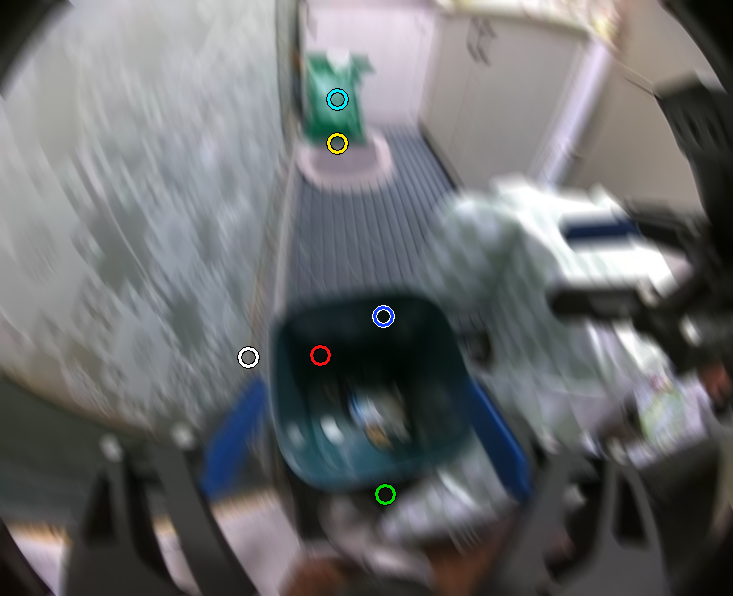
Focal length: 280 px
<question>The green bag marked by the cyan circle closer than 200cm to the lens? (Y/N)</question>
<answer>Y</answer>
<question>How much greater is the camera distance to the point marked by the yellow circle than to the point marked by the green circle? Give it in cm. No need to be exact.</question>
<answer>about 66cm</answer>
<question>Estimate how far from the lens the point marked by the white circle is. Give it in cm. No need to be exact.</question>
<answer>about 42cm</answer>
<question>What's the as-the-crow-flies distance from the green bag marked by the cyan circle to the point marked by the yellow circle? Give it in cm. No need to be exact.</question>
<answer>about 21cm</answer>
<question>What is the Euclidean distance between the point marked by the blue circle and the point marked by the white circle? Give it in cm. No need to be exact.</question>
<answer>about 23cm</answer>
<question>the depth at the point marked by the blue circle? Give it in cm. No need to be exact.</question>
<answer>about 40cm</answer>
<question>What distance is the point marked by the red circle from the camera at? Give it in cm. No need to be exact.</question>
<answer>about 46cm</answer>
